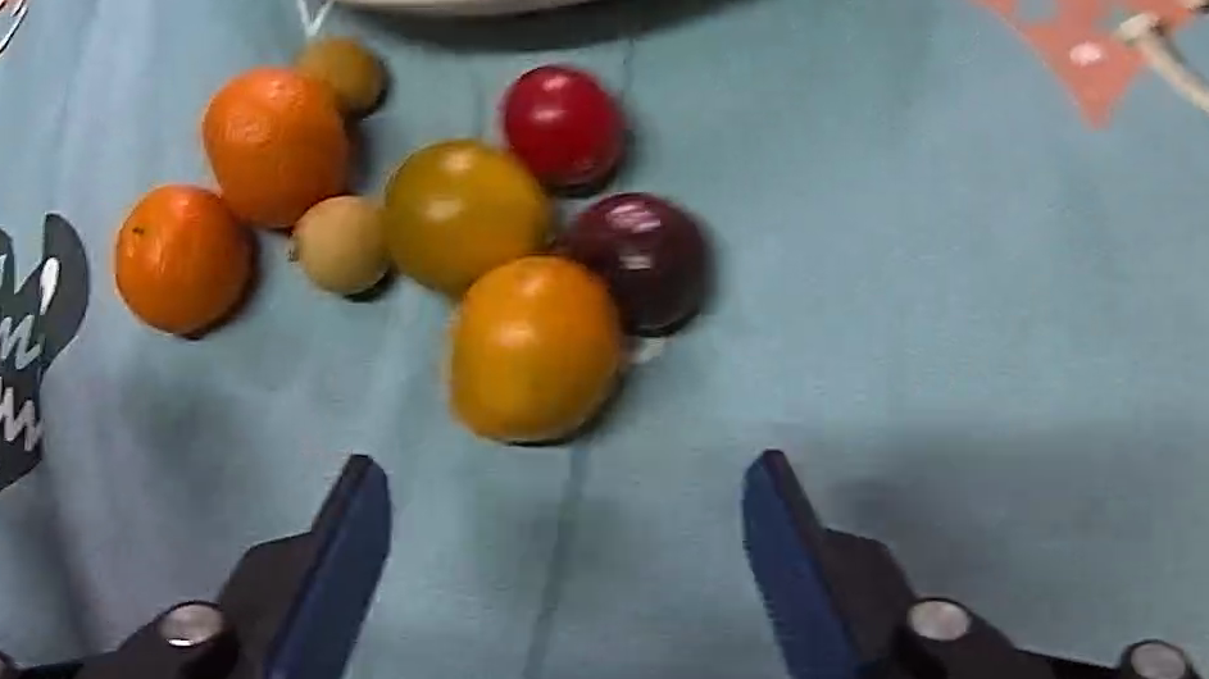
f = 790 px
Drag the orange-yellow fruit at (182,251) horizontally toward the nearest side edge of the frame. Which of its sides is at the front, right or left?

Left.

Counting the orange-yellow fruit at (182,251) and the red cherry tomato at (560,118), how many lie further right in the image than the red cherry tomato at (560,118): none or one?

None.

